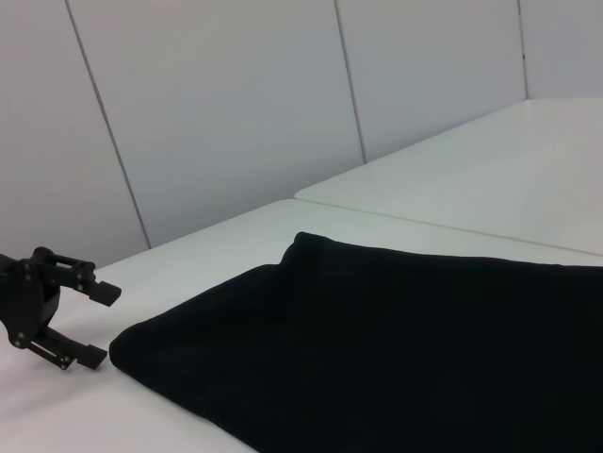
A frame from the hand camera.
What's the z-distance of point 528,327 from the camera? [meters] 0.396
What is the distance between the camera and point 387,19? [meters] 0.952
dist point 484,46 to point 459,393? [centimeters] 85.3
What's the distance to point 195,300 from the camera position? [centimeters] 53.4
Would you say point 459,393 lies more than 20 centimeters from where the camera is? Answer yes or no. yes
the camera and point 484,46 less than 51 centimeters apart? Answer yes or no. no
